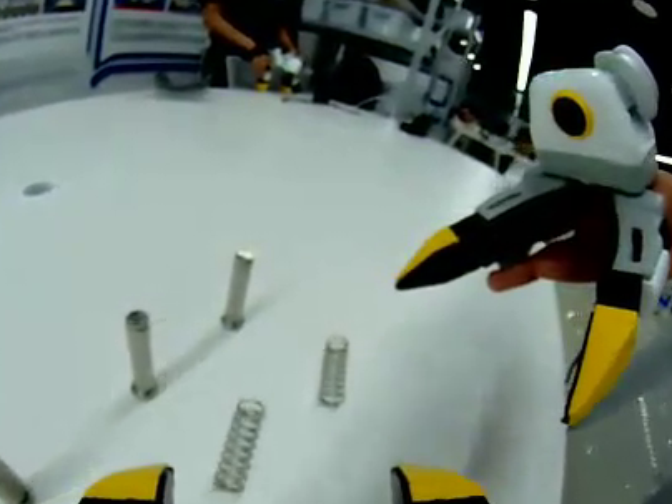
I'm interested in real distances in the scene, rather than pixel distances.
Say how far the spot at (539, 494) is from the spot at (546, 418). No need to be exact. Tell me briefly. Somewhere around 8 cm.
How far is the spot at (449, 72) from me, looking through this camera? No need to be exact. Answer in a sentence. I'd estimate 292 cm.
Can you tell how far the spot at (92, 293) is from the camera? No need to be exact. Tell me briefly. Looks like 21 cm.
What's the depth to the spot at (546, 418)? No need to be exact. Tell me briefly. About 25 cm.
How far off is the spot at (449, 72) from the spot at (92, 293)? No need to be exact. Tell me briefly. 347 cm
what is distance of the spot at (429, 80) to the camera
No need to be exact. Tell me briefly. Estimated at 313 cm.
